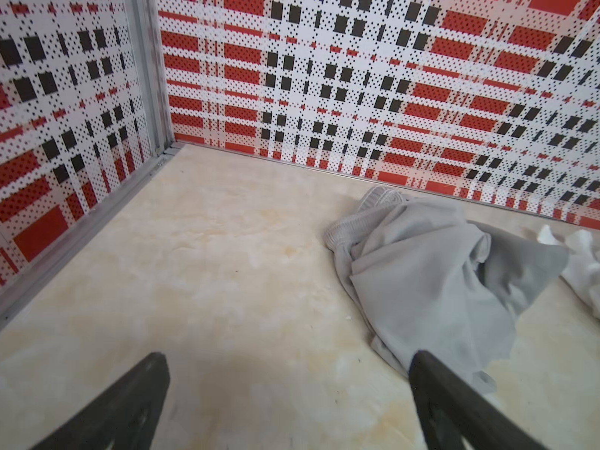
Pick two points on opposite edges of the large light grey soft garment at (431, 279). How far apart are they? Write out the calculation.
Actual size ≈ 16.6 cm
Opposite edges: (393, 367), (462, 211)
Size in the image = √((462 − 393)² + (367 − 211)²) = 171 px
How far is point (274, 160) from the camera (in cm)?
59.2
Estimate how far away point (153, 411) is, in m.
0.086
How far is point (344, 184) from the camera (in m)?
0.511
